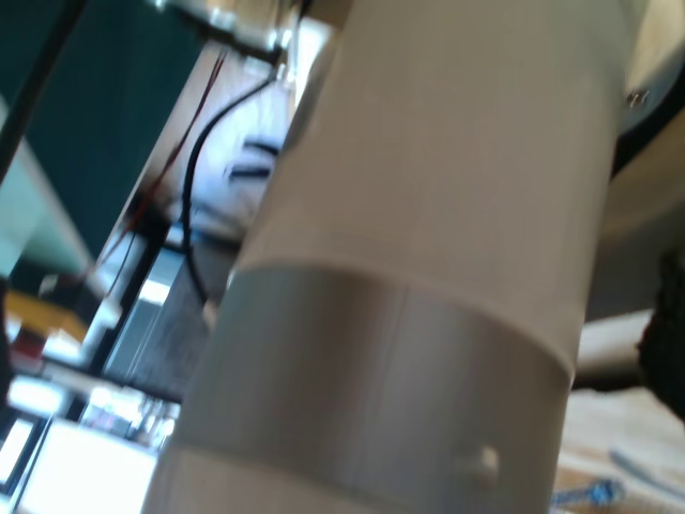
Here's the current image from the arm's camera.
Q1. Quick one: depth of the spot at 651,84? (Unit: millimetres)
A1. 212 millimetres.

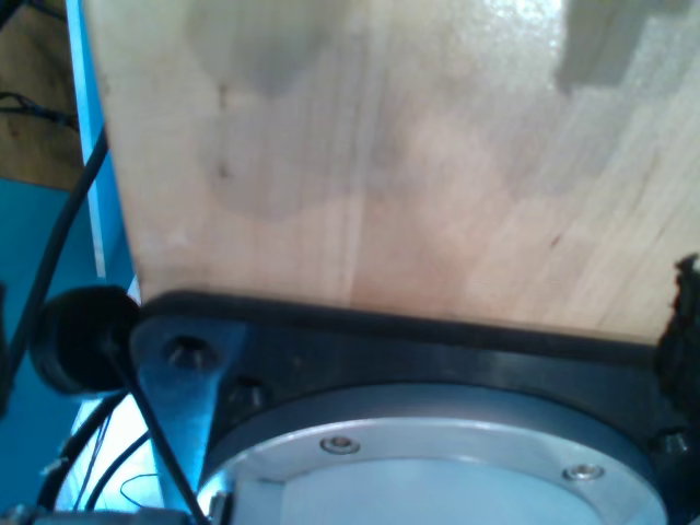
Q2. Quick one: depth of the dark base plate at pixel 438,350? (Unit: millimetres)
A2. 134 millimetres.

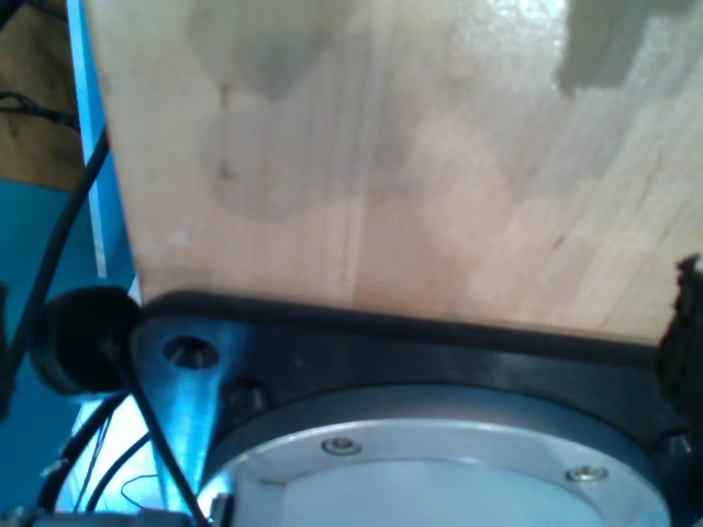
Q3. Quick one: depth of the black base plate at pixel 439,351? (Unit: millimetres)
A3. 134 millimetres.

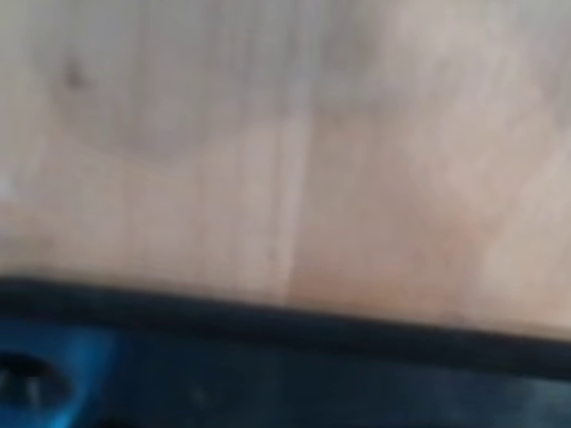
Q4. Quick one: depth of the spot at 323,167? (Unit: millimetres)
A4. 119 millimetres.

